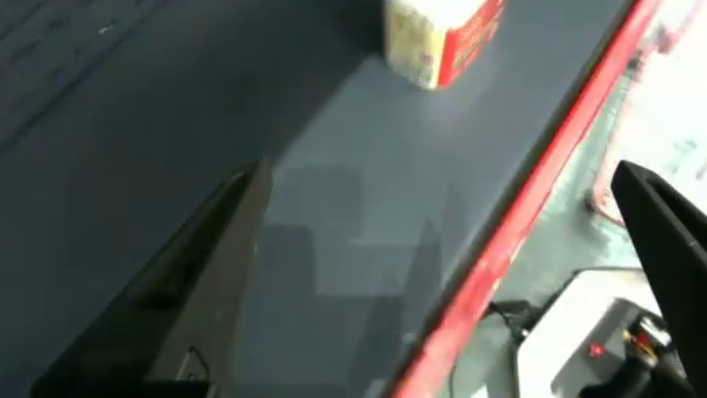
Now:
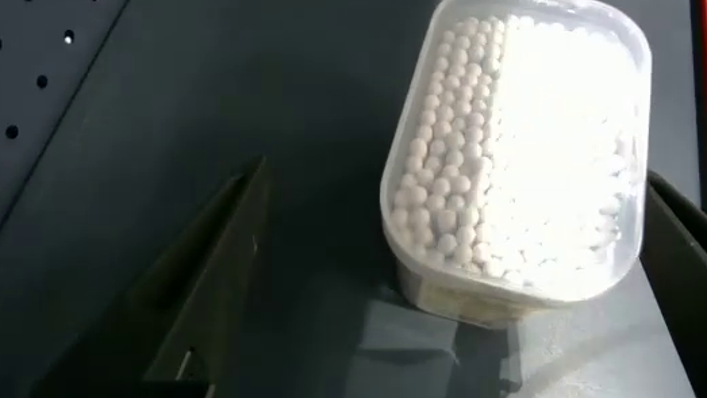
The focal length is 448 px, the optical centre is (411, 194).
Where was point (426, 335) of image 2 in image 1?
[393, 78]
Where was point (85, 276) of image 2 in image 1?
out of view
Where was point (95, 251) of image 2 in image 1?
out of view
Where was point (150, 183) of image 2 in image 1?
out of view
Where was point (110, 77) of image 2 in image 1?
out of view
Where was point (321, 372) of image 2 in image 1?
[334, 75]
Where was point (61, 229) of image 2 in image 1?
out of view
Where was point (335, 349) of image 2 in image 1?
[345, 68]
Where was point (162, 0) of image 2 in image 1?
out of view
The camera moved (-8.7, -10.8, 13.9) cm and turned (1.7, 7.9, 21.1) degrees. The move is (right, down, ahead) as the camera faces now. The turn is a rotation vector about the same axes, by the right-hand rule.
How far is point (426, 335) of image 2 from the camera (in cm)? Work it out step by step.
Match in image 1: (393, 78)
Lens distortion: small
With the camera's turn undone = (393, 78) rotated by (-1.7, -7.9, -21.1) degrees = (293, 115)
Shift in y = 115 - 335 = -220 px
Pixels from centre = 115 - 194 = -79 px
Depth = (focal length * move down - pixels from centre * move ahead) / shift = (448 * (-10.8) - (-79) * 13.9) / (-220) = (-4838.4 - (-1098.1)) / (-220) = -3740.3 / (-220) = 17.0 cm
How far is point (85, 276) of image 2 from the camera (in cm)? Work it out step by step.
Match in image 1: out of view, so can't triangulate
Depth ≈ 17.9 cm
